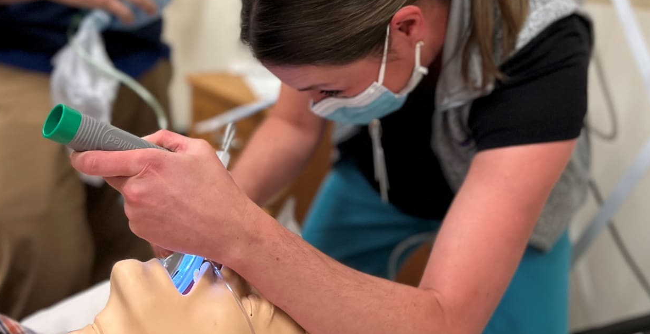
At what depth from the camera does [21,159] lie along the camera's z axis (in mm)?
1099

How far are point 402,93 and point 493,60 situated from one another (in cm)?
12

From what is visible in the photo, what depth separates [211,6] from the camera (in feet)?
8.51

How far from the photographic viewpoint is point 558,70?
0.73 metres

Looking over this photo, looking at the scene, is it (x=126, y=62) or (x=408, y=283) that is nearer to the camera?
(x=126, y=62)

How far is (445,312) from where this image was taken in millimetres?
639

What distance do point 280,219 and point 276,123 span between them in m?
0.22

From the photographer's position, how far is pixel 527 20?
29.5 inches

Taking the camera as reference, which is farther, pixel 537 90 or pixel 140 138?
pixel 537 90

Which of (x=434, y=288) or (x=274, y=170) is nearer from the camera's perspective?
(x=434, y=288)

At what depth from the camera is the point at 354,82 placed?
0.70 metres

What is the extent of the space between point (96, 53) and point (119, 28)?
9 cm

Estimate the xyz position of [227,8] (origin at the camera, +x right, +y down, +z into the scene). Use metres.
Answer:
(-0.42, -0.69, 2.56)

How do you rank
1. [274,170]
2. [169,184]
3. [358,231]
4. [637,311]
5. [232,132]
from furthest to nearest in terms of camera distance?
1. [637,311]
2. [358,231]
3. [274,170]
4. [232,132]
5. [169,184]

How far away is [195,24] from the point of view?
8.73ft

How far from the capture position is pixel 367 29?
25.5 inches

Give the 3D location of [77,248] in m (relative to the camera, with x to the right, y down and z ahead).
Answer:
(-0.49, 0.16, 1.19)

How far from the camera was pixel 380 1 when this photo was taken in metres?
0.65

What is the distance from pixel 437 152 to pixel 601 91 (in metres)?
0.66

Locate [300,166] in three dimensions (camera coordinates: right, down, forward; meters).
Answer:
(-0.04, 0.00, 0.99)

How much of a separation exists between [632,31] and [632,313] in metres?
0.68

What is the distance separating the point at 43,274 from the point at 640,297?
50.3 inches

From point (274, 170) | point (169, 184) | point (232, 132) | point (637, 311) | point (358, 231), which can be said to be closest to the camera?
point (169, 184)
